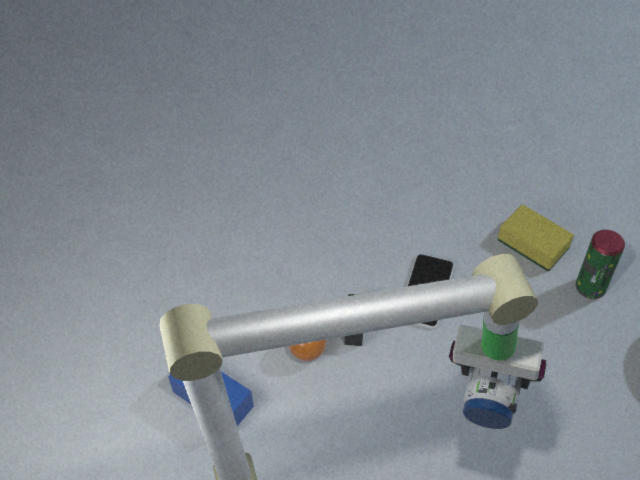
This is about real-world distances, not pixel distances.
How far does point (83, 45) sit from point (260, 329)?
4.104ft

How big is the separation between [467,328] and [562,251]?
49.2cm

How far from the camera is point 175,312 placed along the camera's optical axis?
3.013 feet

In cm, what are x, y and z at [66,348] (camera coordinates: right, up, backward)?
(-42.5, -18.2, -149.3)

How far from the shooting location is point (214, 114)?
71.82 inches

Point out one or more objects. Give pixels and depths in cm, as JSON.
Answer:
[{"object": "sponge", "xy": [535, 237], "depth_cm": 156.6}]

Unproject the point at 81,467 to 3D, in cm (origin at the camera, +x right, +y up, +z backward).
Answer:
(-36.5, -34.8, -136.4)

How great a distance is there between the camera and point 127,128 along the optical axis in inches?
71.05

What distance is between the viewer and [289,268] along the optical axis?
62.39 inches

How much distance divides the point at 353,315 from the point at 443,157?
855 mm

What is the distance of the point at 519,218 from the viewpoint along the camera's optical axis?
159.2 centimetres

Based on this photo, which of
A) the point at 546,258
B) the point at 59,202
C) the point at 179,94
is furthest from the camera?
the point at 179,94

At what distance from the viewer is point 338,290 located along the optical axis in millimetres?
1554

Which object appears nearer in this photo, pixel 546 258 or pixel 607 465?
pixel 607 465

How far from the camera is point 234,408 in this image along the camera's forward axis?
1.360 metres

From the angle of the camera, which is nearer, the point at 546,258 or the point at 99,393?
the point at 99,393

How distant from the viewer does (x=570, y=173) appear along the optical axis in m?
1.708

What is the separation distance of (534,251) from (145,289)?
68.4 centimetres
